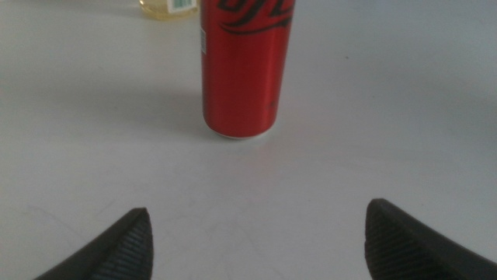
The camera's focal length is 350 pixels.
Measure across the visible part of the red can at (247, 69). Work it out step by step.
True size ≈ 5.4 cm
Edges: (203, 69), (283, 69)
Size in pixels = 283 − 203 = 80 px
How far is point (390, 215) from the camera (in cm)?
10.2
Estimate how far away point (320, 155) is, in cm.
25.7
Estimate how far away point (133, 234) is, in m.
0.104
